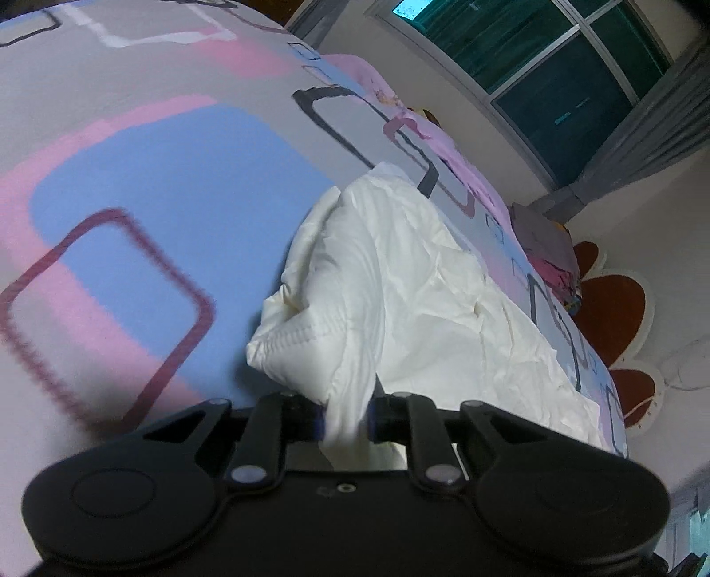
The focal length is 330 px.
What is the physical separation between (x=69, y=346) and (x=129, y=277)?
0.053 metres

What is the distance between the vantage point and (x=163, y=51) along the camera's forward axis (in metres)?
0.253

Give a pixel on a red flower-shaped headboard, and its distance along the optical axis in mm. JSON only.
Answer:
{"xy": [613, 311], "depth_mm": 1339}

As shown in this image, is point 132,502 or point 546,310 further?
point 546,310

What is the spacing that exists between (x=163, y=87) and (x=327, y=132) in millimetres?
218

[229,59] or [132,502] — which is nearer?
[132,502]

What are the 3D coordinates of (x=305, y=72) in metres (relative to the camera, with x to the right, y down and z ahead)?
(-0.070, -0.386, 0.458)

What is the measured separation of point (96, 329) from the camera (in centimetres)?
13.1

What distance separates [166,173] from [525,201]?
217.3 cm

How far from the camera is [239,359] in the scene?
0.178 metres

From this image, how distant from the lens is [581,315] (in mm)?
1515

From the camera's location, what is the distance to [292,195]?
0.905ft

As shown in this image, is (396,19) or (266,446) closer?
(266,446)

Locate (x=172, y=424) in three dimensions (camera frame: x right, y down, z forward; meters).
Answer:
(-0.049, 0.035, 0.079)

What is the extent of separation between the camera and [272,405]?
0.094m

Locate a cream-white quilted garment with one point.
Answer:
(400, 302)

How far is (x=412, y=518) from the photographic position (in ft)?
0.157

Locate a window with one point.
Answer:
(555,80)

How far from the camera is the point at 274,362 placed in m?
0.133

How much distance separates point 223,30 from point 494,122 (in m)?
1.765
